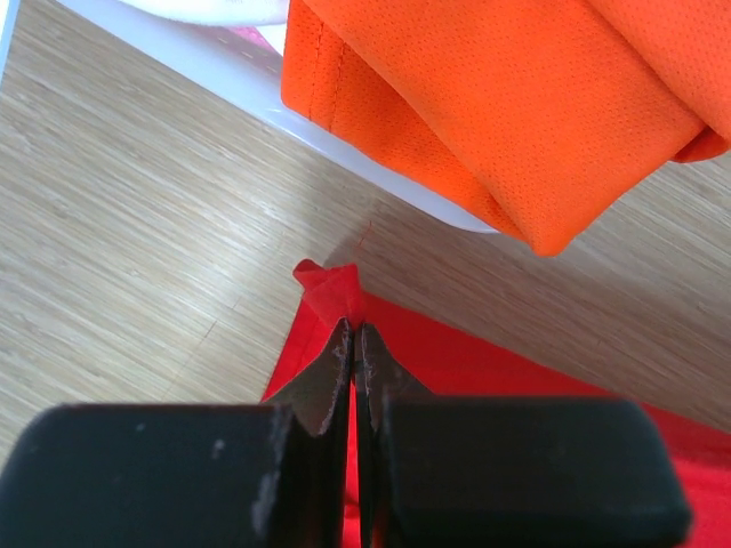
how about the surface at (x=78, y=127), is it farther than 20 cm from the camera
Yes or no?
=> Yes.
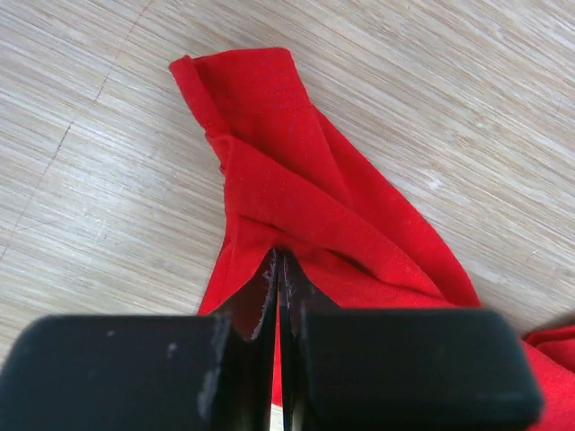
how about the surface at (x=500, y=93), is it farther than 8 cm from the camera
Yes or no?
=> Yes.
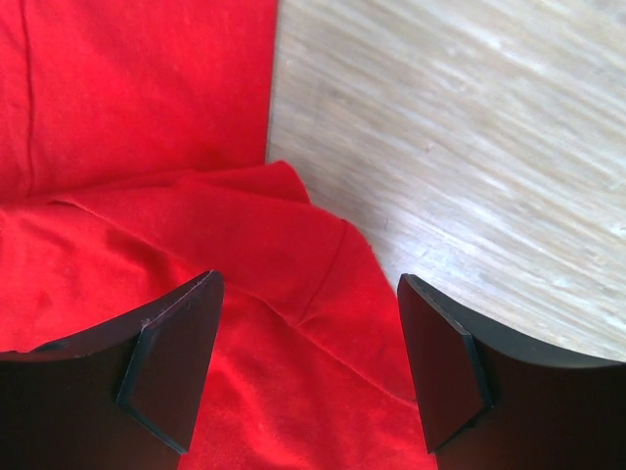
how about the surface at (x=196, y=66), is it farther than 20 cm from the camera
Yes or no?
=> No.
